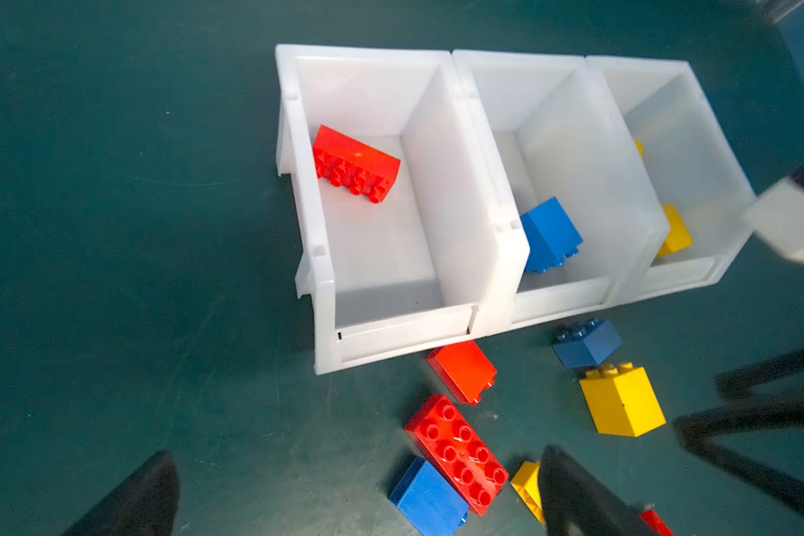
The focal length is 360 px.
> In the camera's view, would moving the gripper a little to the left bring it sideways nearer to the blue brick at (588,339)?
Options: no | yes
no
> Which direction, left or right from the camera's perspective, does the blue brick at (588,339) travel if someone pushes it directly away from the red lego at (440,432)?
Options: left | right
right
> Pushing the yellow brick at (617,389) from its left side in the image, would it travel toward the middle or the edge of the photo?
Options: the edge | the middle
the edge
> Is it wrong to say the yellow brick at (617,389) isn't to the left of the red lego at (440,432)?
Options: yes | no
no
